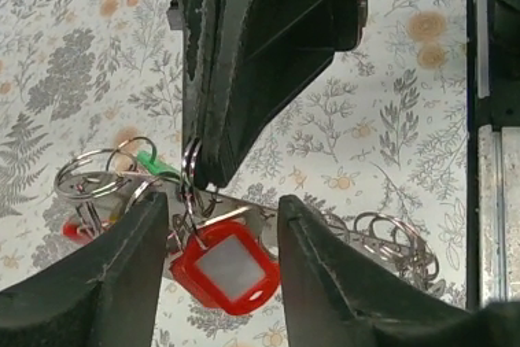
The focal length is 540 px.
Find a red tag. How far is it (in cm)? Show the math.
Pixel: (232, 274)
Opposite edges: (198, 299), (257, 241)
Apparent size = √((257 − 198)² + (299 − 241)²) = 83 px
True size ≈ 2.5 cm
Distance = focal length × true size / apparent size = 540 × 2.5 / 83 = 16.3 cm
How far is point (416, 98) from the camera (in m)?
0.523
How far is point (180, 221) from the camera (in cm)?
15.0
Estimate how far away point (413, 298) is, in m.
0.079
